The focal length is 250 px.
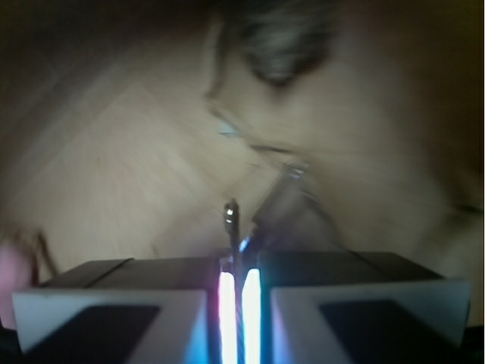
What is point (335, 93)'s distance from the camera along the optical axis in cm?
11.2

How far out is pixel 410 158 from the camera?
110 mm

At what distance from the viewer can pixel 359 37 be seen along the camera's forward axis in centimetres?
10.4

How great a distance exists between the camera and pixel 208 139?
0.362 ft

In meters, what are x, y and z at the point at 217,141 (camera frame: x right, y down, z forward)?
(-0.006, -0.019, 0.111)

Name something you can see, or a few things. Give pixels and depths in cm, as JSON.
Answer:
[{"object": "silver keys", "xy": [282, 186], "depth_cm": 11.0}]

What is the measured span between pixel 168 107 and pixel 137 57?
27 millimetres

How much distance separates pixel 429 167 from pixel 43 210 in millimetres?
175

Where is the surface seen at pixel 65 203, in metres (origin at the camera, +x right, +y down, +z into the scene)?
(-0.072, 0.008, 0.106)

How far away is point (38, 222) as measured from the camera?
0.344 feet

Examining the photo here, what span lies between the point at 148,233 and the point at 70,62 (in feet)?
0.262

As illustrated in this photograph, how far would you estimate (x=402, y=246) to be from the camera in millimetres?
109

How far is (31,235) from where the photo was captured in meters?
0.103

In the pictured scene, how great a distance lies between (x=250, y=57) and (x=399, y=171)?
0.273 feet

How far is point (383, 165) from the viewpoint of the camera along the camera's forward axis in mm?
111
